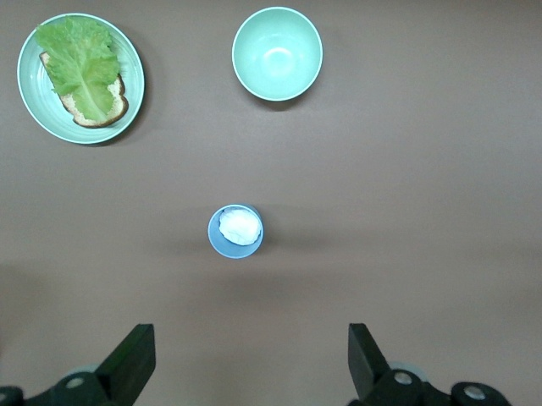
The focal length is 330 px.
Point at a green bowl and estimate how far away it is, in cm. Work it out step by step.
Pixel: (277, 54)
Endpoints: (232, 54), (322, 54)
Size in the image = 322 - 232 = 90 px
Actual size ≈ 13.7 cm
Depth = focal length · actual size / size in the image = 330 · 13.7 / 90 = 50.2 cm
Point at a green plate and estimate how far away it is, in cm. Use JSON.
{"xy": [42, 101], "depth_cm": 53.8}
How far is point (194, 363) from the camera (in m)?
0.61
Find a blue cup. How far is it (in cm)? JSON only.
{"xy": [234, 251], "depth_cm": 54.6}
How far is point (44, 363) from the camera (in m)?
0.61
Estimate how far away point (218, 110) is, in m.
0.55
